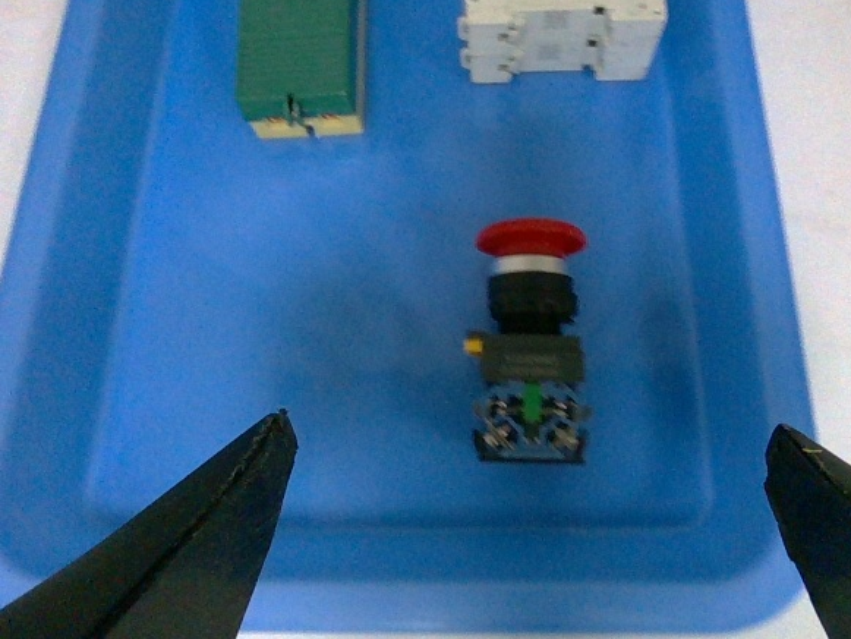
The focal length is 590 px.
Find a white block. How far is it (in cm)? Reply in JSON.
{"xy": [564, 3], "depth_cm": 20.5}
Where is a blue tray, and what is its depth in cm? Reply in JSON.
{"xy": [175, 374], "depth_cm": 21.2}
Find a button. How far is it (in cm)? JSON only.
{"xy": [530, 339], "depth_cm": 17.7}
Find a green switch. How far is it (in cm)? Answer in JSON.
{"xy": [305, 46], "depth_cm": 21.3}
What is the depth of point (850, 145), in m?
0.229
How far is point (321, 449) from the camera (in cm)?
20.2
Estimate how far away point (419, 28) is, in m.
0.248
